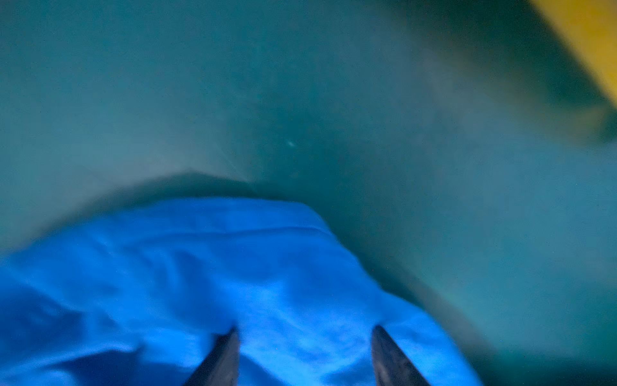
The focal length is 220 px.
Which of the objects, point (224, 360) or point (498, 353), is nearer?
point (224, 360)

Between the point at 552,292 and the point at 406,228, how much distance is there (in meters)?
0.096

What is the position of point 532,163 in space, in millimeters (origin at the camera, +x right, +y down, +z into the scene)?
(87, -12, 83)

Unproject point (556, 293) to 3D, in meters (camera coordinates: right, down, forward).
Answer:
(0.131, 0.047, 0.112)

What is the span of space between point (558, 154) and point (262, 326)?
0.134 metres

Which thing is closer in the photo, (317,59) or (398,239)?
(317,59)

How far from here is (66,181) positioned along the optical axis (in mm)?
68

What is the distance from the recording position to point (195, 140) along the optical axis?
0.222 ft

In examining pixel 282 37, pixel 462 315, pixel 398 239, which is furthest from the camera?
pixel 462 315

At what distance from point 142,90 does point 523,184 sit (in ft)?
0.452

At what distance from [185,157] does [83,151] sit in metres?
0.029

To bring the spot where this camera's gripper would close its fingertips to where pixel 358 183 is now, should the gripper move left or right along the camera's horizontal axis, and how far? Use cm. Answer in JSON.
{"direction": "right", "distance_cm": 2.0}

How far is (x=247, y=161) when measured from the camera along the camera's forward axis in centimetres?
7.2

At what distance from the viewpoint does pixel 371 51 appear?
0.064 meters

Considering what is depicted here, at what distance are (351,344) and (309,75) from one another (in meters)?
0.106

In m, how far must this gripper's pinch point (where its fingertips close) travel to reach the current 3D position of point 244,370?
0.042

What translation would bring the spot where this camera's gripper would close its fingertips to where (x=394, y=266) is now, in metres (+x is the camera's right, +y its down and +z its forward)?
(0.039, -0.023, 0.000)

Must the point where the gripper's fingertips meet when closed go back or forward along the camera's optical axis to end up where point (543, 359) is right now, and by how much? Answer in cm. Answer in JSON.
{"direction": "forward", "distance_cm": 4.0}

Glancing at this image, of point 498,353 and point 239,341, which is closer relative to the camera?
point 239,341

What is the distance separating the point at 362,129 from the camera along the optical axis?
0.235 ft

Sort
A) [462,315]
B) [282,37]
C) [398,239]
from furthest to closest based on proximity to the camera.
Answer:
[462,315]
[398,239]
[282,37]

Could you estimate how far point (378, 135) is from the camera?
73 mm

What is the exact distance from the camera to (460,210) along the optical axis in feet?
0.287

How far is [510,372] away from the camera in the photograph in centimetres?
13.5

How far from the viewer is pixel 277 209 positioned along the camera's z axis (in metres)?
0.078

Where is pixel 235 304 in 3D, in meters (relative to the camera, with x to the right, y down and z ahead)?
(-0.028, 0.040, 0.087)

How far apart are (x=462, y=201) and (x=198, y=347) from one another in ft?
0.412
